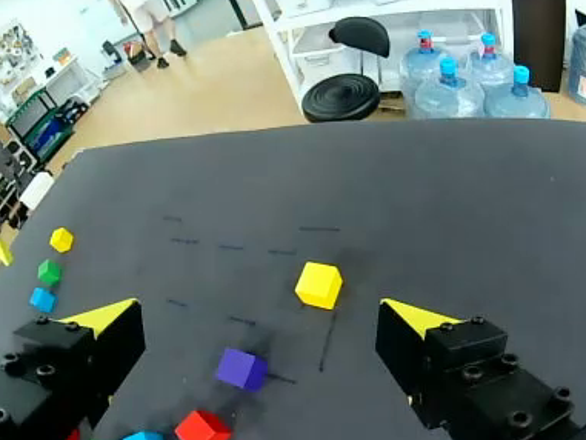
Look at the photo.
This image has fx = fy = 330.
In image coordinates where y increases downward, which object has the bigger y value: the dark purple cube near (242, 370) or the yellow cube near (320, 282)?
the dark purple cube
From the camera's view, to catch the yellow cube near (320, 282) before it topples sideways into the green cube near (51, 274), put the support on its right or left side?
left
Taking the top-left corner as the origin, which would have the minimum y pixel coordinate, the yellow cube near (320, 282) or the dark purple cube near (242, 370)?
the yellow cube
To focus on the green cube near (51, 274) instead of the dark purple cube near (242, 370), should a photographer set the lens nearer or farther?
farther
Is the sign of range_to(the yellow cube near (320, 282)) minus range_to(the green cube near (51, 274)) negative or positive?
negative
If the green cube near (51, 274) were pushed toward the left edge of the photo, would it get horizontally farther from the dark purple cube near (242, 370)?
yes
